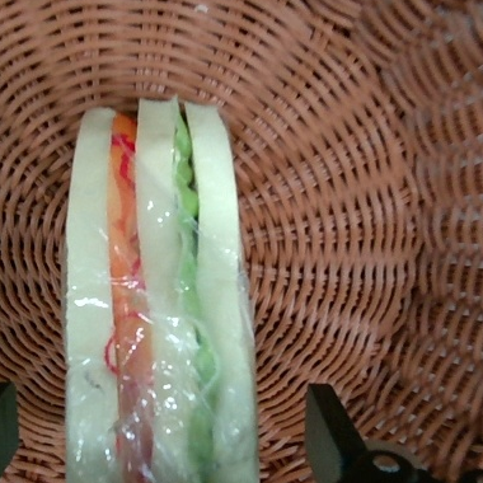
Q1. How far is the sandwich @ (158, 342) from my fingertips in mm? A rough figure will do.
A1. 39

